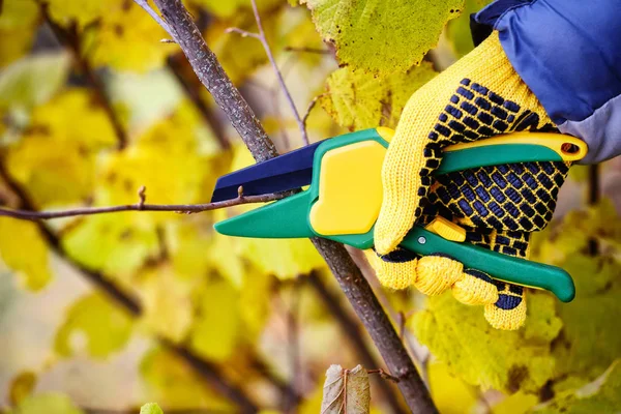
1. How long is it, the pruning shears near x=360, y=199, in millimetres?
Probably 203mm.
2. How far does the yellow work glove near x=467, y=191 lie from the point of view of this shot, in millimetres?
Roughly 458mm from the viewpoint.
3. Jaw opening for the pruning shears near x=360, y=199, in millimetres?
Best guess: 64mm.
